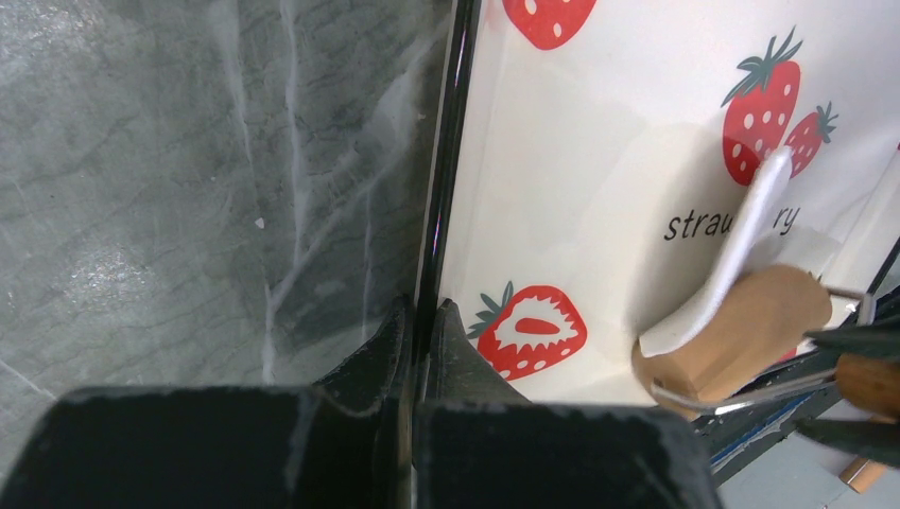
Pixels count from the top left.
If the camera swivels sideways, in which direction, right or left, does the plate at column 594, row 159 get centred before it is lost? right
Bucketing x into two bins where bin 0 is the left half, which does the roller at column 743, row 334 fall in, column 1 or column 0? column 1
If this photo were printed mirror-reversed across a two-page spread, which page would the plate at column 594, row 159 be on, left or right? left
